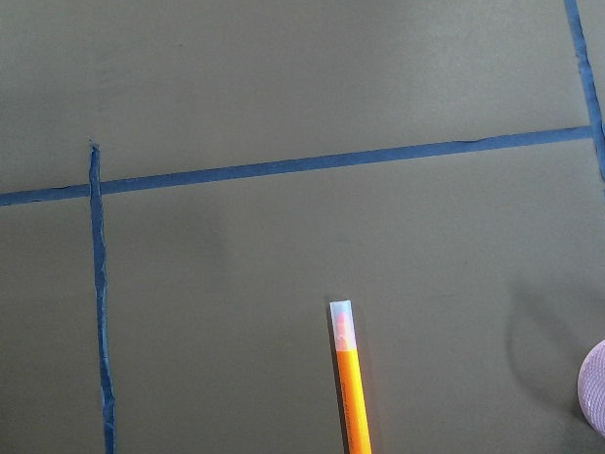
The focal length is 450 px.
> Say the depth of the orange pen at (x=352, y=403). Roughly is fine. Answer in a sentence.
The orange pen at (x=352, y=403) lies at roughly 33 centimetres from the camera.
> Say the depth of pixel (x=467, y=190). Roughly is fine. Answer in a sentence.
Pixel (x=467, y=190) lies at roughly 36 centimetres from the camera.
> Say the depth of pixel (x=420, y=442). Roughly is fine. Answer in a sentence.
Pixel (x=420, y=442) lies at roughly 33 centimetres from the camera.
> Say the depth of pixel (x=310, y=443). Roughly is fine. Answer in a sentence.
Pixel (x=310, y=443) lies at roughly 34 centimetres from the camera.
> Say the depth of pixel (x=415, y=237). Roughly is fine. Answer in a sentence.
Pixel (x=415, y=237) lies at roughly 35 centimetres from the camera.
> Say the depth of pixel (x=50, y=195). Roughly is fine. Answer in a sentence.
Pixel (x=50, y=195) lies at roughly 36 centimetres from the camera.
